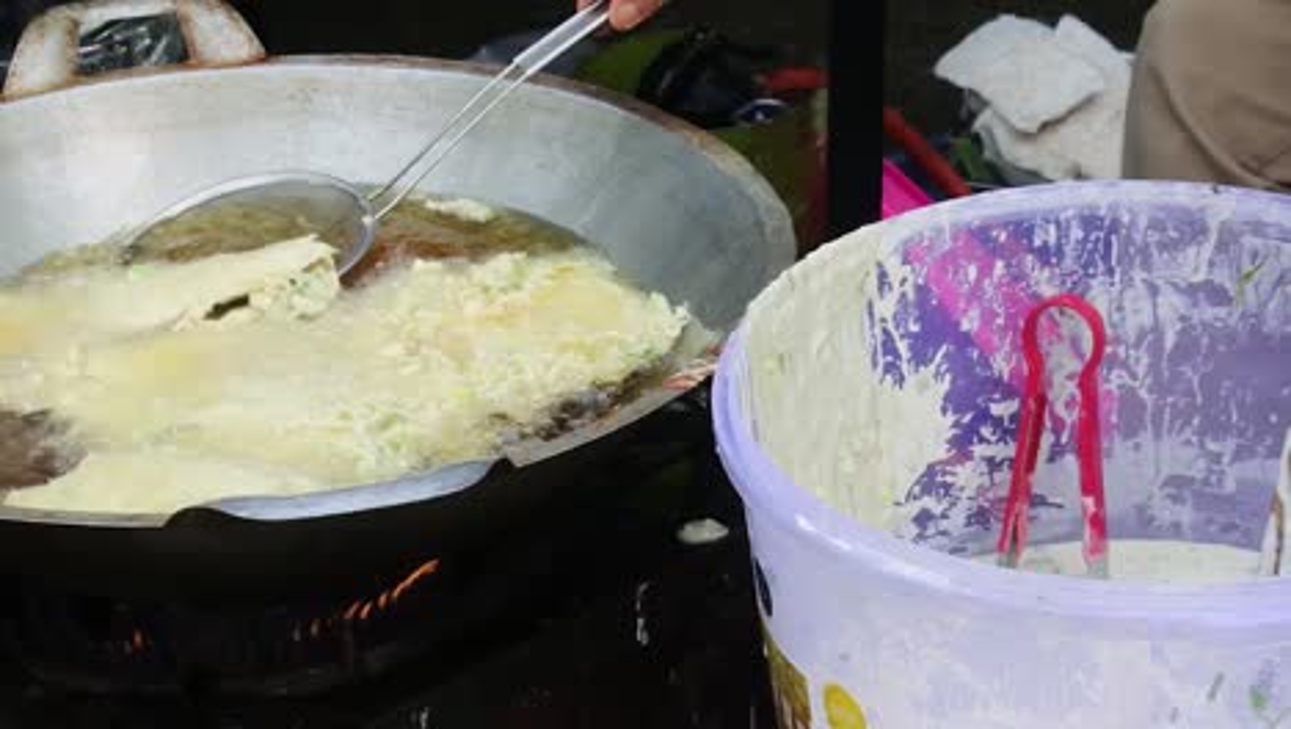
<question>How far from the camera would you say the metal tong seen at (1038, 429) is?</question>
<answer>1424 mm</answer>
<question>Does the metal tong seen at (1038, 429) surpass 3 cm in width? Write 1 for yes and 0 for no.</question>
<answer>1</answer>
